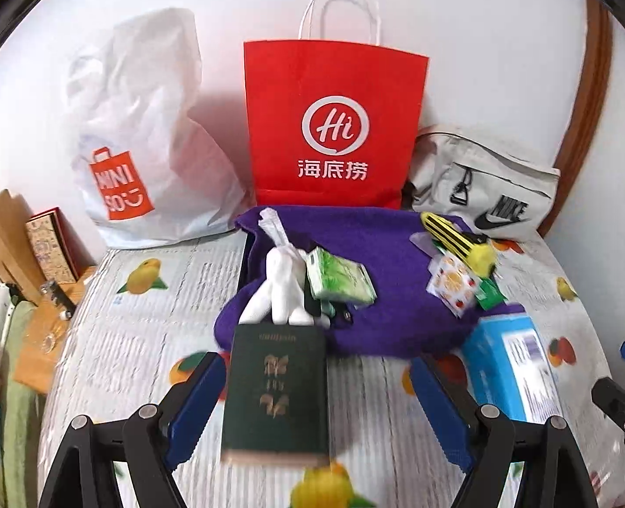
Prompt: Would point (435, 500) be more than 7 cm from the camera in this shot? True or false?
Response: true

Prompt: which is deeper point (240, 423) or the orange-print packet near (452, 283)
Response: orange-print packet near (452, 283)

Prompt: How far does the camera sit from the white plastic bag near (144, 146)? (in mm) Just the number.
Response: 234

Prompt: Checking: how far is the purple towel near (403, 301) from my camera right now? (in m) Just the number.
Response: 0.313

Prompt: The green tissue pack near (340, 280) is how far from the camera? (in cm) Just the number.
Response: 27.1

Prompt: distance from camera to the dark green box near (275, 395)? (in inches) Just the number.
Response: 6.9

